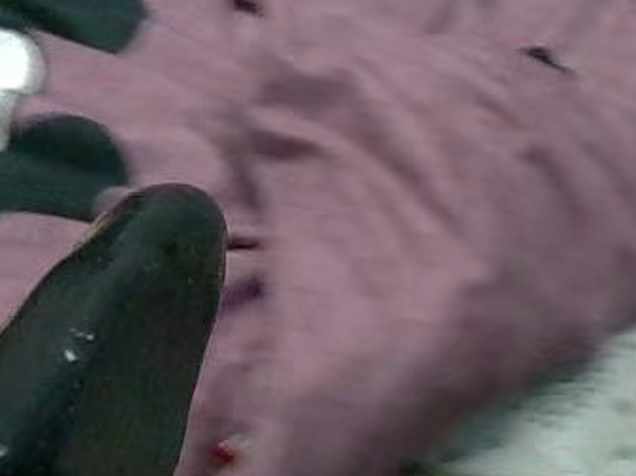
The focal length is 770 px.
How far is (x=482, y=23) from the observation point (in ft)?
1.568

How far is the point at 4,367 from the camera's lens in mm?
67

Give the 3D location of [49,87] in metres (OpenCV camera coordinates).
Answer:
(-0.133, -0.076, 0.400)

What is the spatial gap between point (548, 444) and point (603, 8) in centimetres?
31.7

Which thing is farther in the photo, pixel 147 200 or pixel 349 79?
pixel 349 79

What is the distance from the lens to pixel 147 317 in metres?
0.079

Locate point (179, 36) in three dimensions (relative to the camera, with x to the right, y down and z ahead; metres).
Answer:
(-0.079, -0.116, 0.449)

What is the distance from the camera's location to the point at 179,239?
0.090m

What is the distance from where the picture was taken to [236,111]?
320mm

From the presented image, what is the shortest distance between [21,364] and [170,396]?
24mm

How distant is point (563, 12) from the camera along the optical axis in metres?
0.486

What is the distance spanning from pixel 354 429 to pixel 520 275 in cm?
8.5

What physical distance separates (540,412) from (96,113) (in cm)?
24.6

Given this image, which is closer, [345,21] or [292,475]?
[292,475]

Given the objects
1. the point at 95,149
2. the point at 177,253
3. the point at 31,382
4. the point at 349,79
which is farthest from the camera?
the point at 95,149

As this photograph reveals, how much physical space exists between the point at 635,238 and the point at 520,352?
9.7cm

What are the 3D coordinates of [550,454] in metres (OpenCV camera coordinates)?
(0.091, 0.085, 0.299)

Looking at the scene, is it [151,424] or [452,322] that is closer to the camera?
[151,424]

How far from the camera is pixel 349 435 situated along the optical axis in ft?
0.736

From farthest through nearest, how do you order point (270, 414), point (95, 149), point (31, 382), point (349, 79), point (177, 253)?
point (95, 149)
point (349, 79)
point (270, 414)
point (177, 253)
point (31, 382)

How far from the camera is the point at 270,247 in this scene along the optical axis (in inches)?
10.26

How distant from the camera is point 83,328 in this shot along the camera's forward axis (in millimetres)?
70

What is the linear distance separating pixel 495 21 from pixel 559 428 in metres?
0.279
